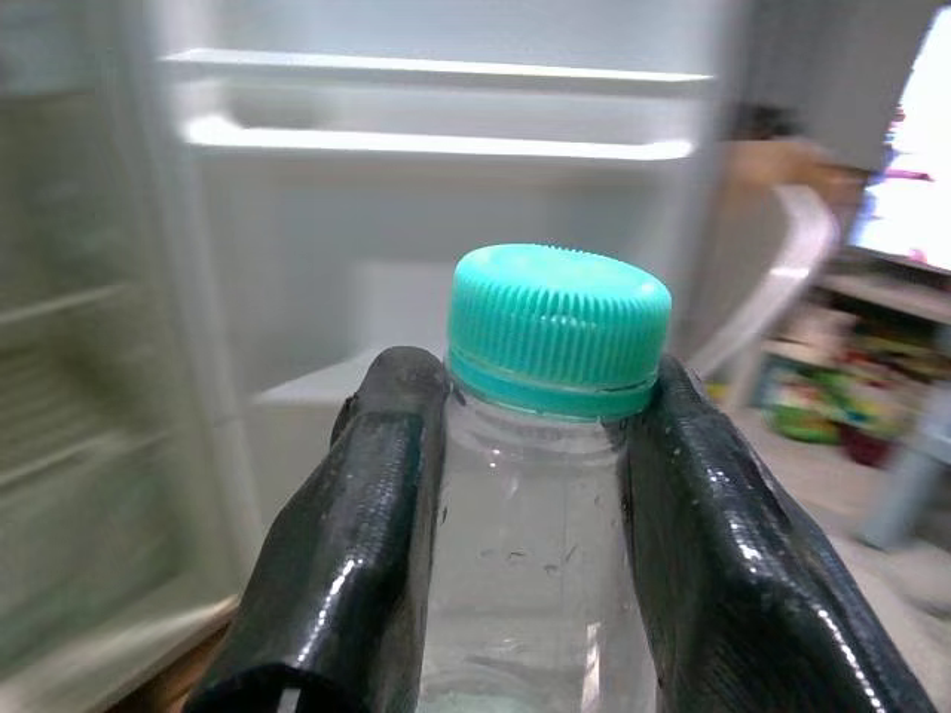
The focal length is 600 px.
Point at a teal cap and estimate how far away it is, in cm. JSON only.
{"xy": [560, 329], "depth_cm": 7.3}
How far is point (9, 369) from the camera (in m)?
0.742
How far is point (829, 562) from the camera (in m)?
0.060
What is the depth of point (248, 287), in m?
0.469
